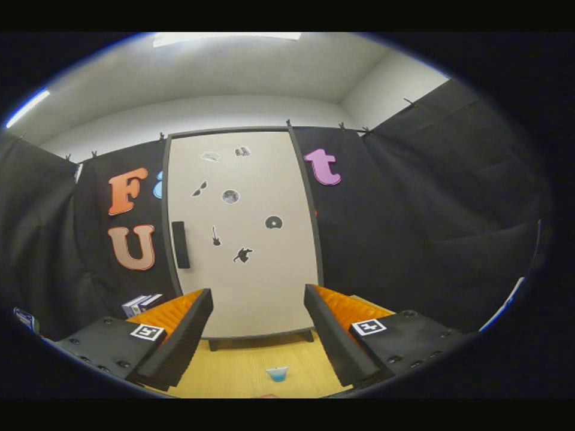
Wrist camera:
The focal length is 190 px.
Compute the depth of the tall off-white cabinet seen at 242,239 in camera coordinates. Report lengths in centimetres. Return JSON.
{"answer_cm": 46.2}
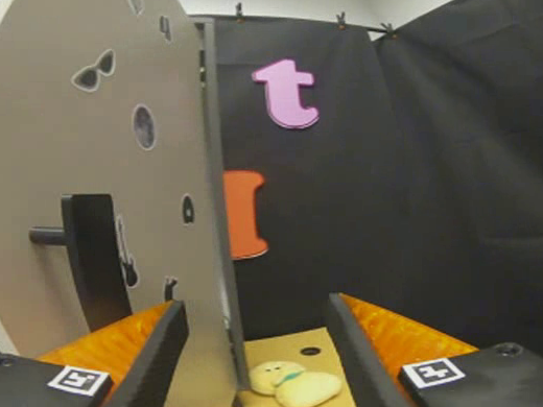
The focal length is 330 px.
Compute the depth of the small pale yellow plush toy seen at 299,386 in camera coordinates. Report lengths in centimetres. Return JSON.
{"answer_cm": 68.4}
